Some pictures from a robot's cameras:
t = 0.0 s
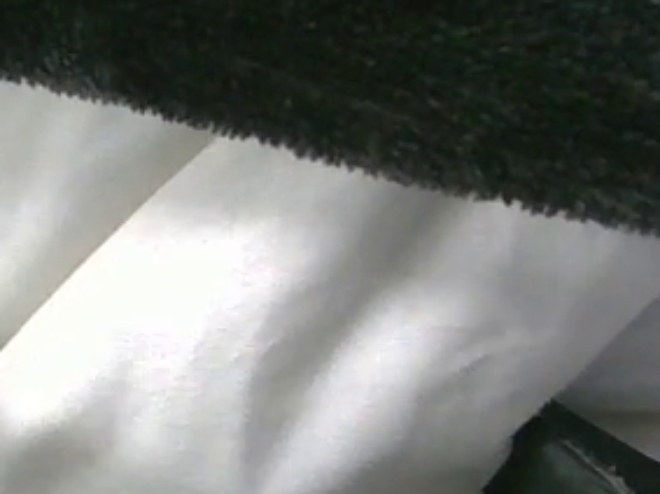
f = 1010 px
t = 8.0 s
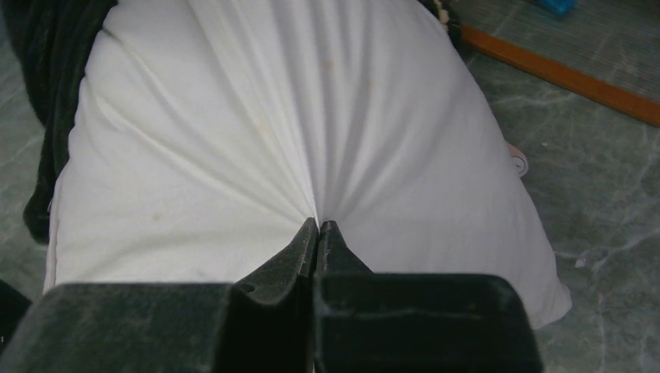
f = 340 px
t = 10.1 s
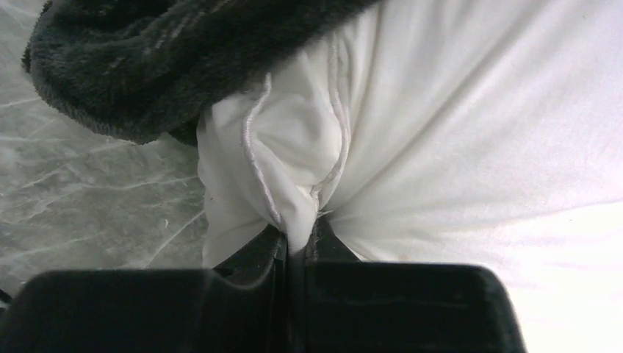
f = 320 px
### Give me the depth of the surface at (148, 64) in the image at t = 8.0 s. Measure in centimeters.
~20.0 cm

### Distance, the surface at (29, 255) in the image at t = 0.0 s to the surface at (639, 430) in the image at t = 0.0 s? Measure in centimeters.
~8.2 cm

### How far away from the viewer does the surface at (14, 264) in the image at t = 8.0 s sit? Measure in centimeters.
~44.2 cm

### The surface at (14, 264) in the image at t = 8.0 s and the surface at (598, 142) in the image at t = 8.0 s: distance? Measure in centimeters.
~74.0 cm

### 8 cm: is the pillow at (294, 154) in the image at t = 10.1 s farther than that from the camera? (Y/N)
Y

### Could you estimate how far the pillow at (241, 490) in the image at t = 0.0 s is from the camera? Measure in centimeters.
~11.9 cm

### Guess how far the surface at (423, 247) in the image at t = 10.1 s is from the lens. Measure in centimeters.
~17.0 cm

